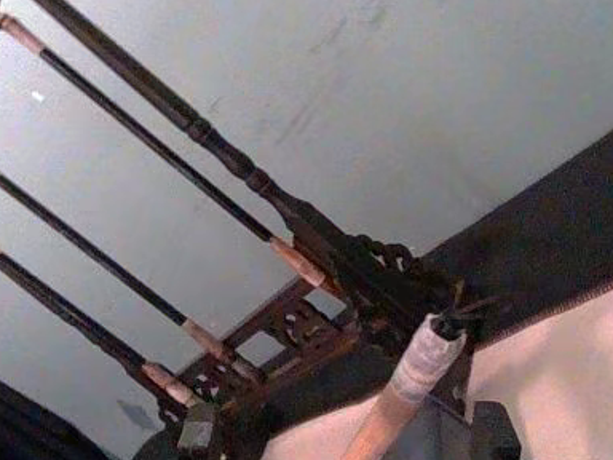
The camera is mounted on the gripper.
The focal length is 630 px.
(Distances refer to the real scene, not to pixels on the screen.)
Input: need distance pixel (455,446) to pixel (502,210)
Reply in plain English.
Output: Pixel (455,446) and pixel (502,210) sit about 0.249 meters from each other.
Input: Depth reading at pixel (136,321)? Reply in plain English.
Output: The distance from the camera to pixel (136,321) is 0.805 meters.
Input: Depth check: which is nearer the camera, pixel (93,412) or pixel (403,181)? Reply in plain English.
Output: Of the two, pixel (93,412) and pixel (403,181), the one nearest the camera is pixel (403,181).
Input: Seen from the camera, which is farther off, pixel (502,210) or pixel (455,446)? Reply in plain English.
Output: Comparing how far pixel (502,210) and pixel (455,446) are from the camera, the farther is pixel (502,210).
Input: Depth estimate for pixel (305,83), please. Reply in plain English.
Output: The depth at pixel (305,83) is 0.484 meters.
Input: What's the distance to pixel (518,198) from the camera position? Reply in plain English.
Output: From the lens, pixel (518,198) is about 0.461 meters away.
